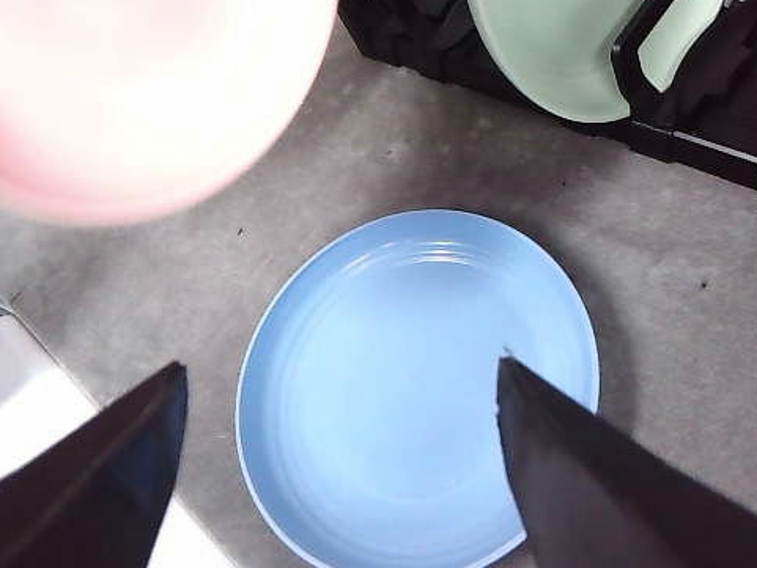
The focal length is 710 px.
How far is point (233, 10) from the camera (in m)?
0.304
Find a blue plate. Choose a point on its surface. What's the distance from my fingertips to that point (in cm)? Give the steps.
Where the fingertips would meet: pixel (344, 383), depth ≈ 12.3 cm
Blue plate: pixel (413, 389), depth ≈ 38.2 cm
Forward = object depth - fingertip depth = 38.2 - 12.3 = 25.9 cm
Right of the fingertips ≈ 3.9 cm
Down from the fingertips ≈ 6.5 cm
Total distance = sqrt(forward^2 + right^2 + down^2) = sqrt(25.9^2 + 3.9^2 + 6.5^2) = 27.0 cm
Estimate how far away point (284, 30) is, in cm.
29.4
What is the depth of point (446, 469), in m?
0.351
